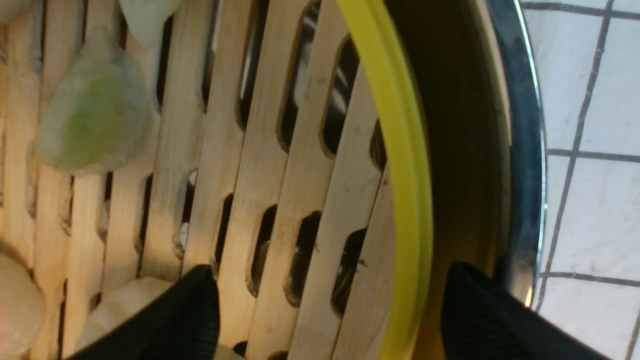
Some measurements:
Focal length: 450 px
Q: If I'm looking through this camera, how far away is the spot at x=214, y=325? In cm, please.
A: Somewhere near 11.2 centimetres.
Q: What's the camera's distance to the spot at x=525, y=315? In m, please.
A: Maybe 0.088 metres.
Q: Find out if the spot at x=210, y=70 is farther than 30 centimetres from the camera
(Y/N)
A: N
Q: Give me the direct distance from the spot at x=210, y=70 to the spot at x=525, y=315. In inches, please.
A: They're about 4.2 inches apart.
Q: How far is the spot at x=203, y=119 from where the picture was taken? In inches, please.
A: Its depth is about 5.6 inches.
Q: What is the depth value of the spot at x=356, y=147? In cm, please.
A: 13.0 centimetres.
